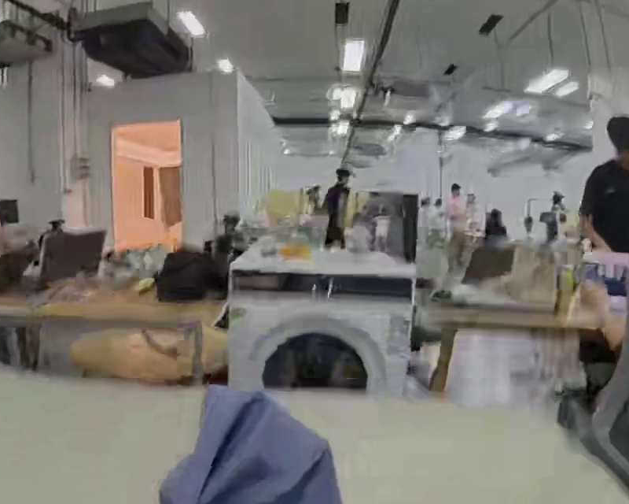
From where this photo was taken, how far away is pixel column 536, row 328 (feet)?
4.6 feet.

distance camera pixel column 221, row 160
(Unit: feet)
20.8 feet.

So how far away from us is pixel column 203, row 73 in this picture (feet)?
20.4 feet.

